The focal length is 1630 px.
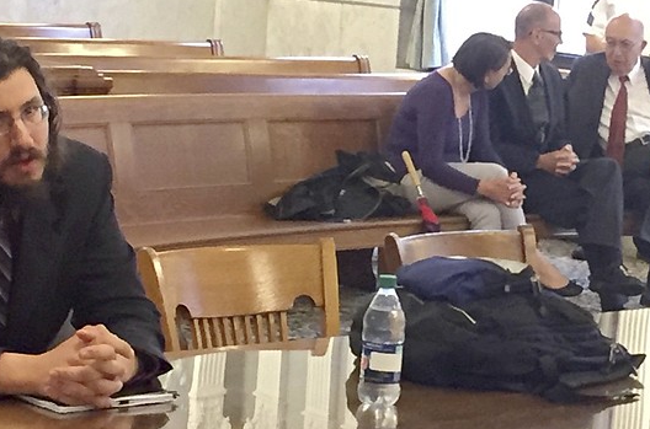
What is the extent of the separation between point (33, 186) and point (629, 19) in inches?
183

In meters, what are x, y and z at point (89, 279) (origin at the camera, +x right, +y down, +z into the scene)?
(-0.42, 0.12, 2.93)

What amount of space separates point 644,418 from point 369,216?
3.64 meters

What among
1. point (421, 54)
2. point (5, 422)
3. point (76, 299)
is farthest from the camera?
point (421, 54)

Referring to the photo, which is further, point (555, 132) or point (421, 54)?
point (421, 54)

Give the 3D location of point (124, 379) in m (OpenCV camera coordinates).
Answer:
(-0.32, 0.26, 2.59)

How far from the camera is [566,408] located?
274cm

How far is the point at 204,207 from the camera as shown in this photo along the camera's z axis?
20.2ft

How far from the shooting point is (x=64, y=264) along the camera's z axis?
2887 millimetres

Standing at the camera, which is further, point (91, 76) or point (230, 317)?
point (91, 76)

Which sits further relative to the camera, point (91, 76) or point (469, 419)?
point (91, 76)

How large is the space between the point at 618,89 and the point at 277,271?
410 centimetres

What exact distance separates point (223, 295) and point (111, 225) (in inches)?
15.7

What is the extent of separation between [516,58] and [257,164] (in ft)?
4.33

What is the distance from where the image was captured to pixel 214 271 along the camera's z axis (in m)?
3.29

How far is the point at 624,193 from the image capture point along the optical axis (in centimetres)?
701

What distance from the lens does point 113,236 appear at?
9.71 feet

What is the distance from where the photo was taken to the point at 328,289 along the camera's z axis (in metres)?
3.43

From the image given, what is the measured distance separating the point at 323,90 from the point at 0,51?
4466mm

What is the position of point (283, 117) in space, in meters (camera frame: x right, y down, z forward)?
(-0.17, -0.39, 6.54)

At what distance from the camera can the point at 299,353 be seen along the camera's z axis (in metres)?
3.04

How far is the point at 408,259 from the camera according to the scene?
3618mm

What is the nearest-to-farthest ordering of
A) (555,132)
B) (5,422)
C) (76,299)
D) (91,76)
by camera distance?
1. (5,422)
2. (76,299)
3. (91,76)
4. (555,132)
